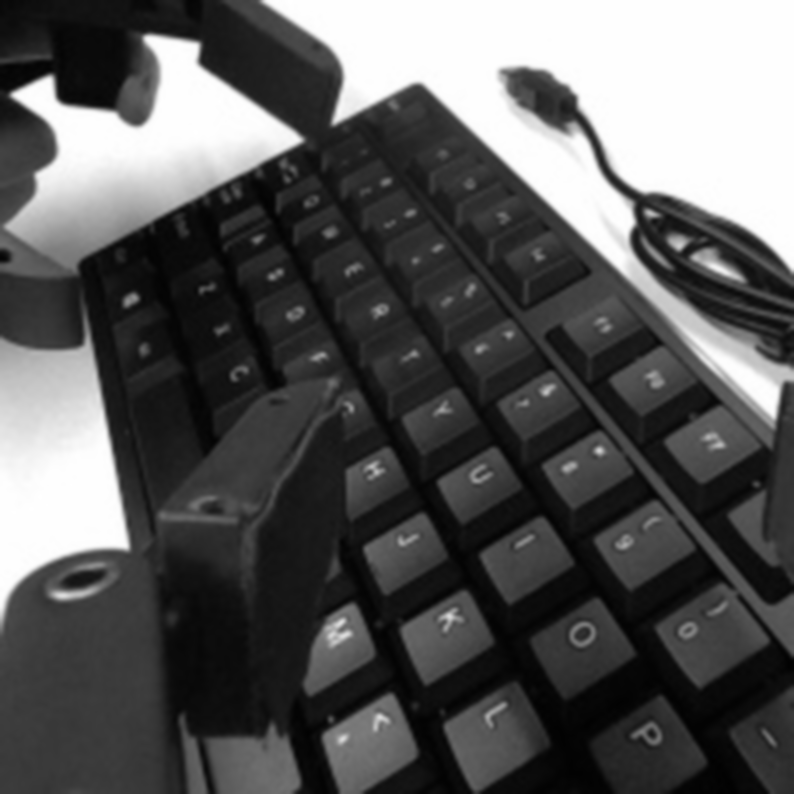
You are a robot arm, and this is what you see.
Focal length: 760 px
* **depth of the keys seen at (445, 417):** 16.3 centimeters.
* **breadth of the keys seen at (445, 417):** 1.5 centimeters.
